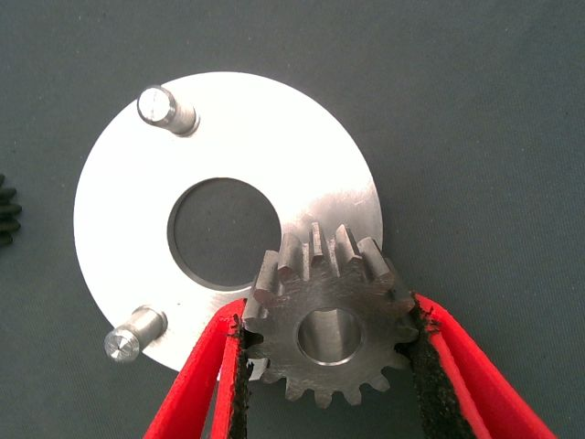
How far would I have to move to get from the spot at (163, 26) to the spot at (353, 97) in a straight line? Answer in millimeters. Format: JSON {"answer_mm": 87}
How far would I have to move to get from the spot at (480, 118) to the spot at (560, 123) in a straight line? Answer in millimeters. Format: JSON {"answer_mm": 33}
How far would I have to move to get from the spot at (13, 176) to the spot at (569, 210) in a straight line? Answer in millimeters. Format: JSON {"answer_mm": 248}
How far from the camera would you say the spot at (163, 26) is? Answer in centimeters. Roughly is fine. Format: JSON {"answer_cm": 15}
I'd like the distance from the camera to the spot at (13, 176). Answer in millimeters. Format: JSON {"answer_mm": 159}
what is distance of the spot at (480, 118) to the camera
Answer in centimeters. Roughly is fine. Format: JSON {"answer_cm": 15}
